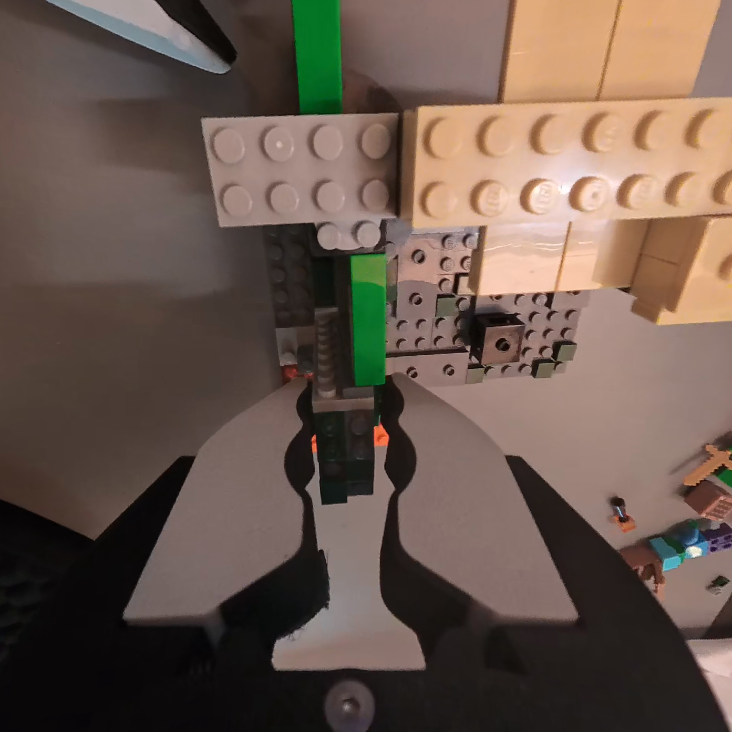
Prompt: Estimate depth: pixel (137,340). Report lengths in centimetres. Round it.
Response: approximately 17 centimetres

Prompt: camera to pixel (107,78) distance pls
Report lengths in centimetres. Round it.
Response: approximately 13 centimetres

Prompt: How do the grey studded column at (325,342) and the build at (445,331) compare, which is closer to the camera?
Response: the grey studded column

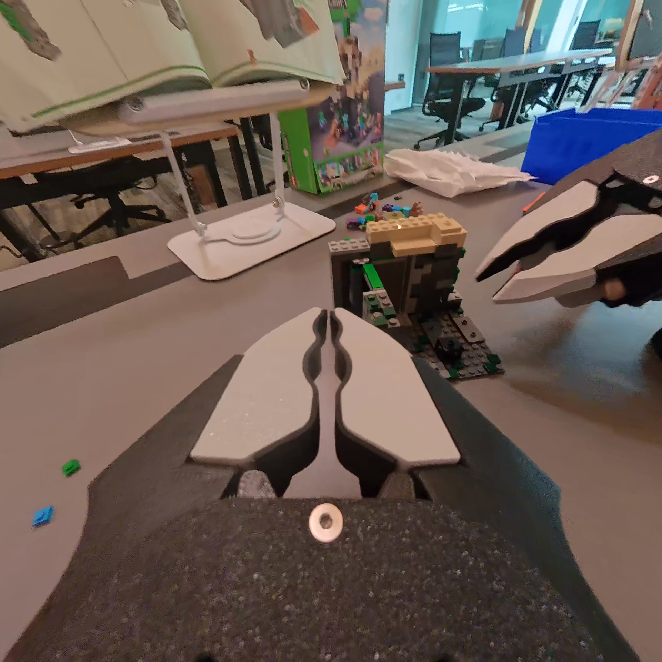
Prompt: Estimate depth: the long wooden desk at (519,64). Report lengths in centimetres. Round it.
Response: approximately 242 centimetres

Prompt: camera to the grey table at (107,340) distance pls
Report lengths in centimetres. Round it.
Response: approximately 28 centimetres

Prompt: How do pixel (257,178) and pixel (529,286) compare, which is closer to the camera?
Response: pixel (529,286)

